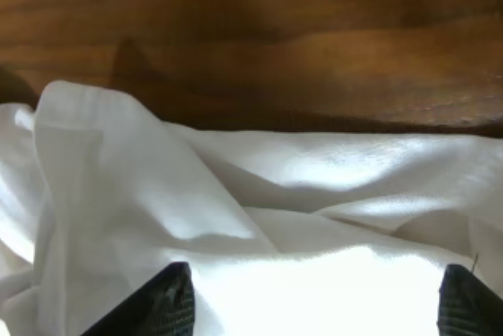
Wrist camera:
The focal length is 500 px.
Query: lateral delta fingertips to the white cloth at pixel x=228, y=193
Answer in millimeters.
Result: 29 mm left
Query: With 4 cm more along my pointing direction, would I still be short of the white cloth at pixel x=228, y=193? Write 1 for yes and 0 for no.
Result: 1
